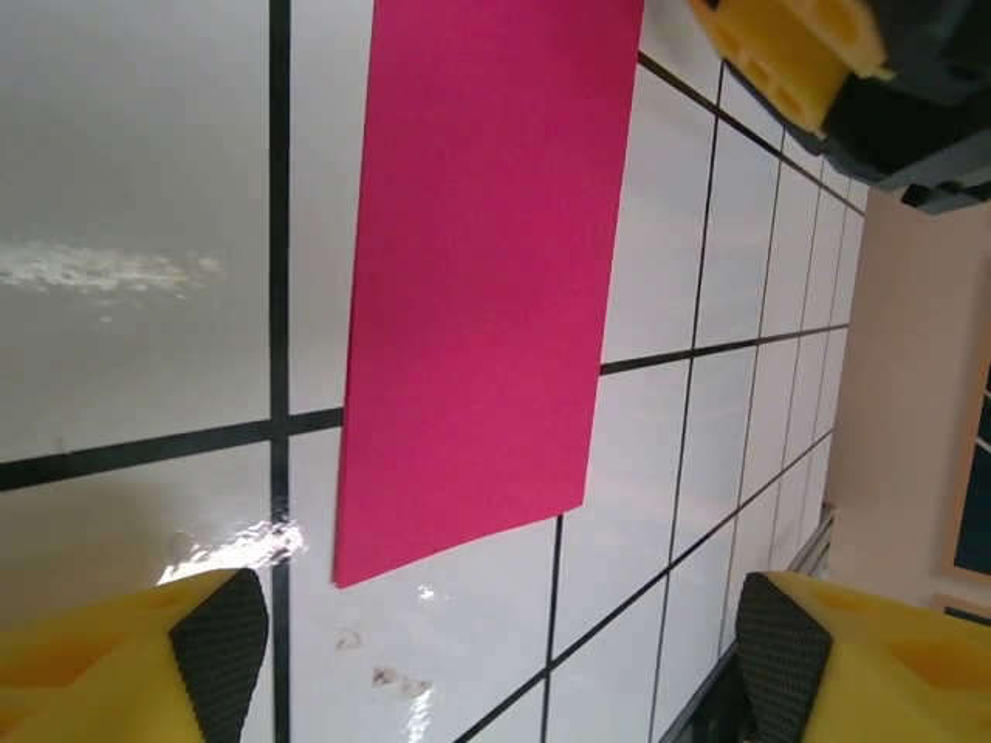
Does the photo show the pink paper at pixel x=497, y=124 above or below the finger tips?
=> above
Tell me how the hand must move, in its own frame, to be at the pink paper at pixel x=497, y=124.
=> left by 1mm, up by 61mm, forward by 88mm
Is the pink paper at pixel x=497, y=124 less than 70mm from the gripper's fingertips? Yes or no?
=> no
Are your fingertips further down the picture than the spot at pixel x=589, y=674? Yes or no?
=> no
